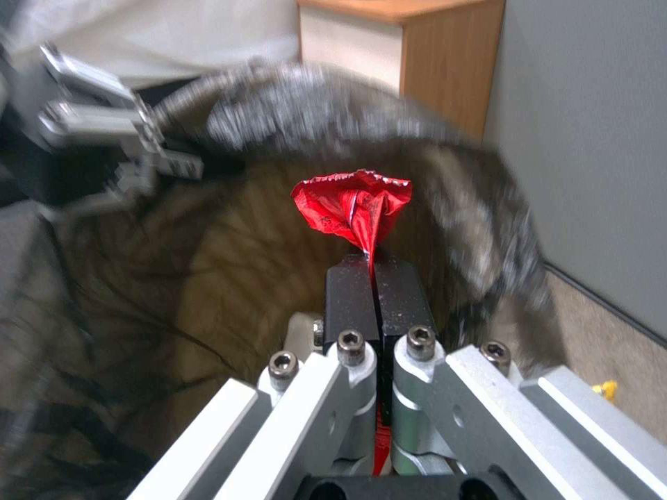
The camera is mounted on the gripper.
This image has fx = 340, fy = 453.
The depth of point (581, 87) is 64.3 centimetres.
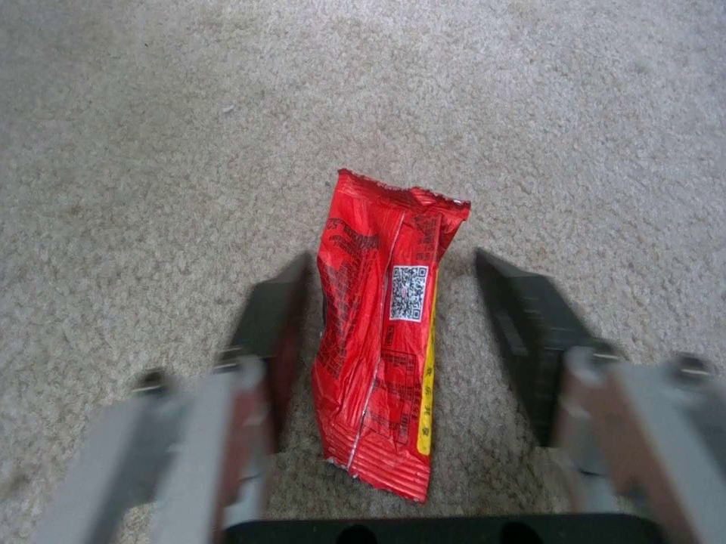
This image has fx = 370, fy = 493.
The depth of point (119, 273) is 12.6 centimetres.
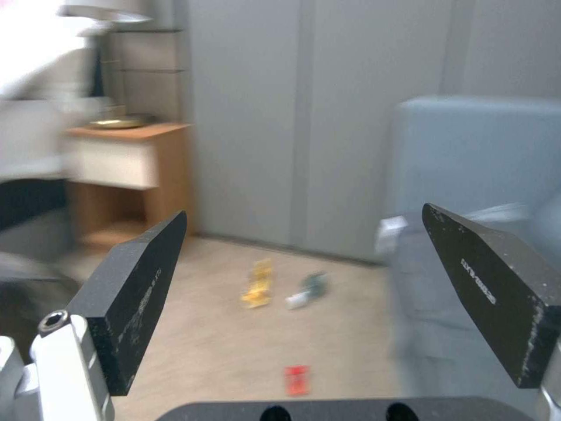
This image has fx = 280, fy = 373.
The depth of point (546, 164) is 88.1 centimetres.
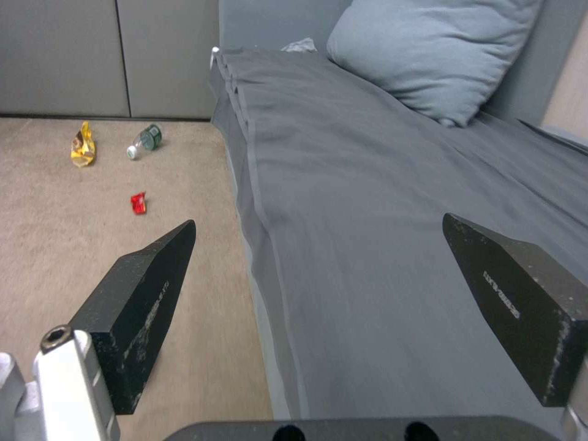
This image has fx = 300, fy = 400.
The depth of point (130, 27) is 122.2 centimetres.
